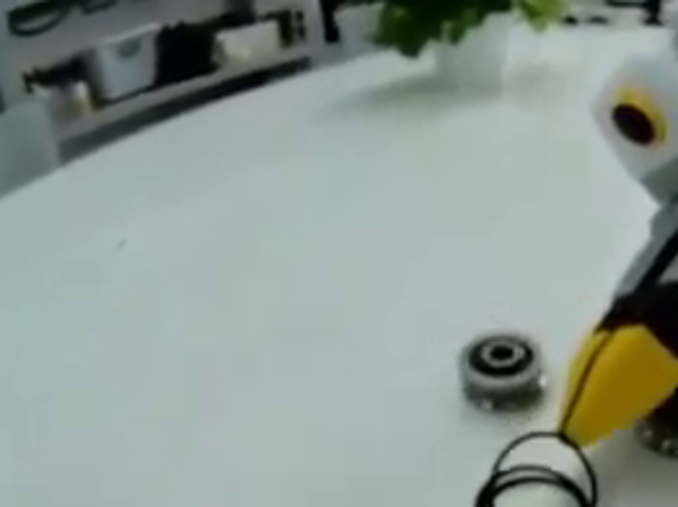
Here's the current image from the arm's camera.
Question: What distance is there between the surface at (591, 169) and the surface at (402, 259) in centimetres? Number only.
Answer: 23.1

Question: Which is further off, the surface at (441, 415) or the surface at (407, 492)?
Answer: surface at (441, 415)

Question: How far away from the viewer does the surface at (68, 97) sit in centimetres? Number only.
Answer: 197.6

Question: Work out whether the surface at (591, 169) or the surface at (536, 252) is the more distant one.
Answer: surface at (591, 169)

